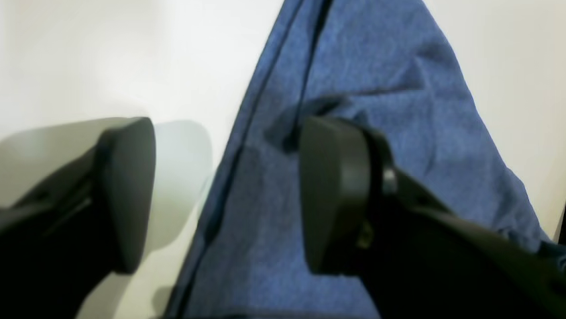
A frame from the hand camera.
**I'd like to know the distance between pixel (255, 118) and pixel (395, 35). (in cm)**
11.1 cm.

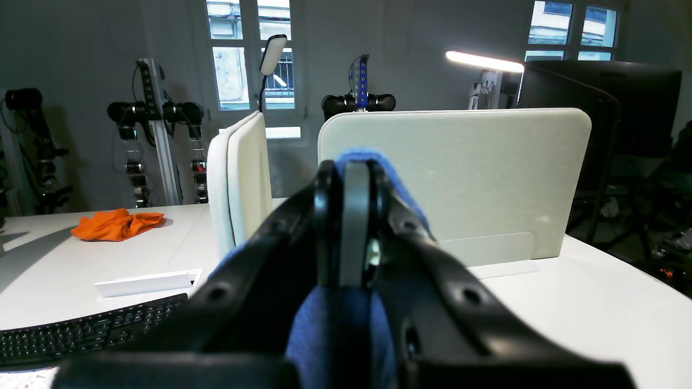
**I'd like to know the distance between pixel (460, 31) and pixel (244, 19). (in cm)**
180.4 cm.

